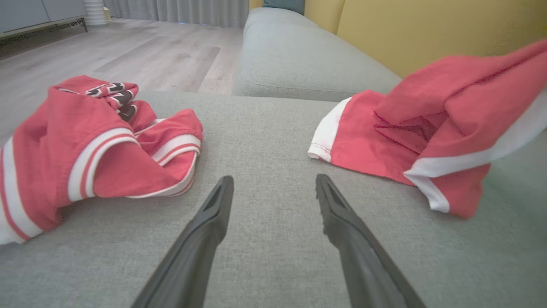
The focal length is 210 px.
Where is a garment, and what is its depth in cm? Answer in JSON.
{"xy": [422, 136], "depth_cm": 22.6}
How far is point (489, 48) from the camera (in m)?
0.47
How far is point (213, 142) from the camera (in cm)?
24.7
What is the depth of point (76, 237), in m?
0.15
